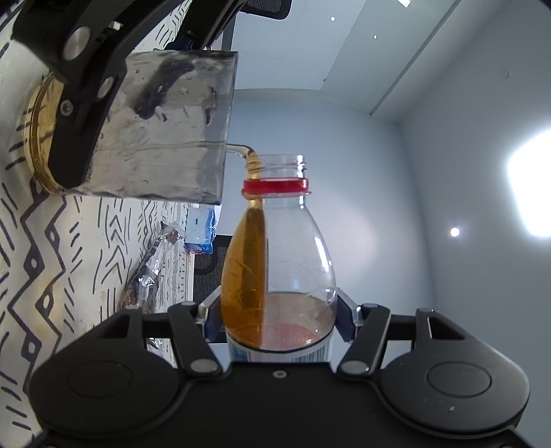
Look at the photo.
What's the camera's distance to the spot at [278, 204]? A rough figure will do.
109 millimetres.
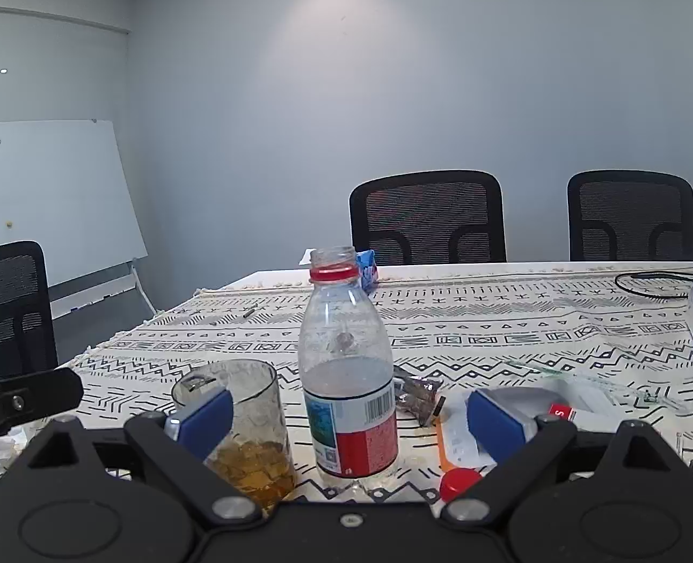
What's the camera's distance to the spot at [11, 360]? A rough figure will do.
723 millimetres.
